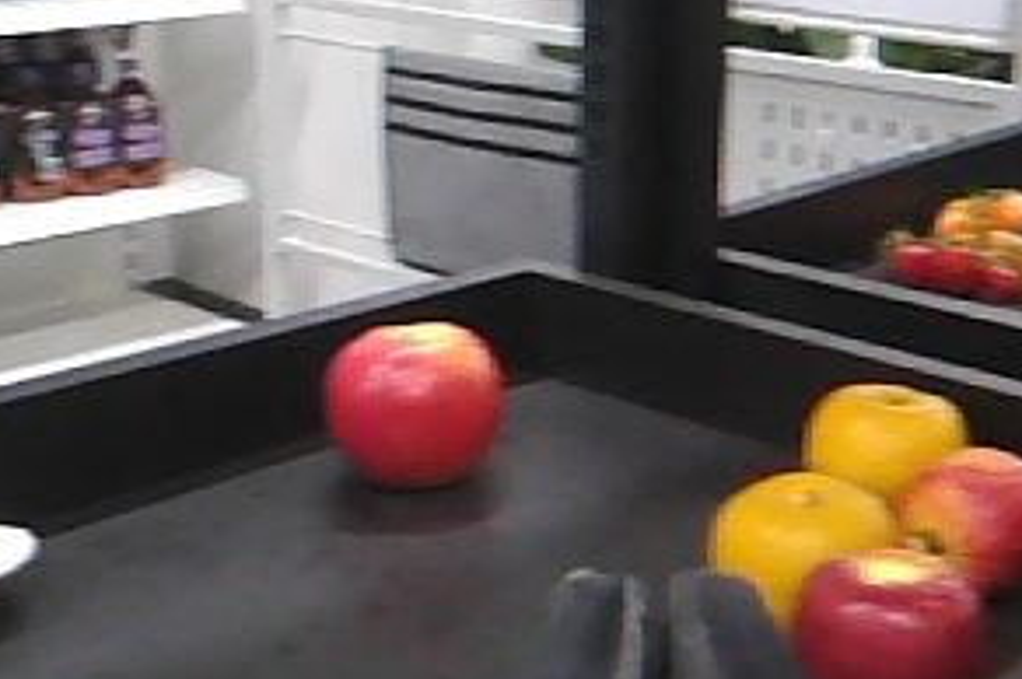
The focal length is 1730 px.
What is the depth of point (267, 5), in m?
2.44
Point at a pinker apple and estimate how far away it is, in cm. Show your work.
Position in the image: (418, 393)
Opposite edges: (327, 406), (502, 406)
Apparent size = 502 - 327 = 175 px
True size: about 9.1 cm
Depth = focal length * true size / apparent size = 1730 * 9.1 / 175 = 90.0 cm
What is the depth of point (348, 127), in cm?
238.7
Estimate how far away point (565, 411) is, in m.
1.06
